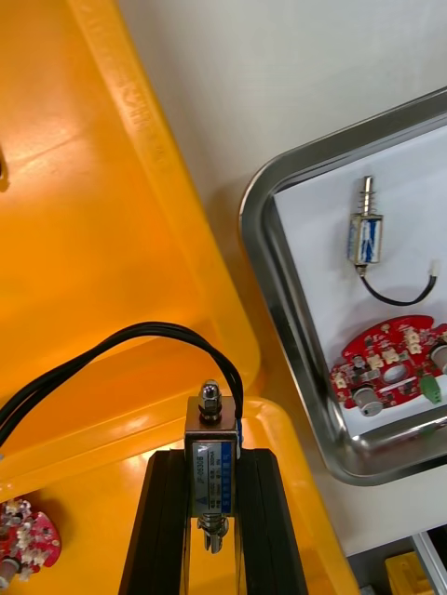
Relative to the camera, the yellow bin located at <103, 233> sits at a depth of 0.227 metres.
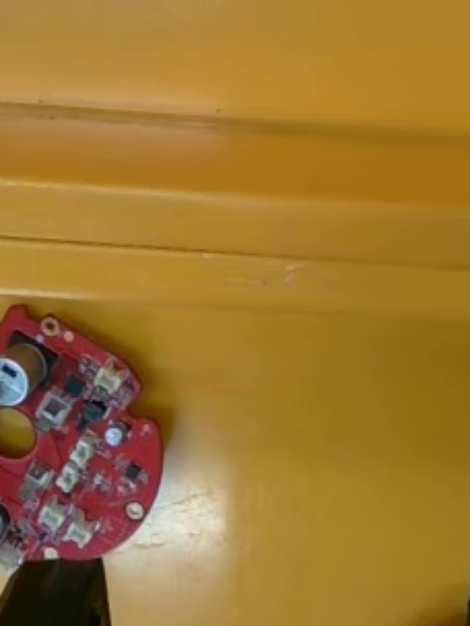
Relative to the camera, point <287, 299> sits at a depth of 0.199 metres.
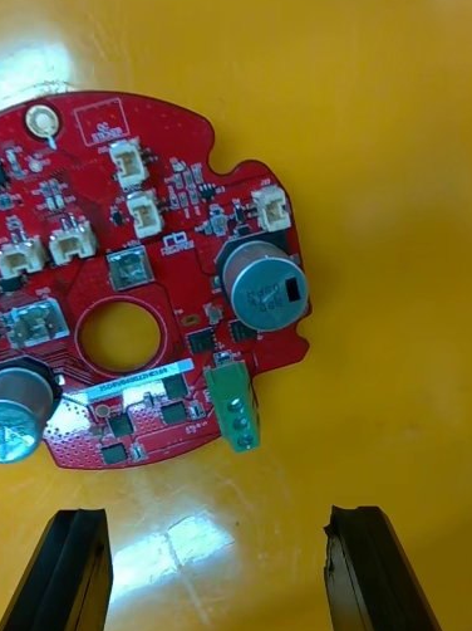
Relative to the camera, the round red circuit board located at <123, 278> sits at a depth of 0.109 metres.
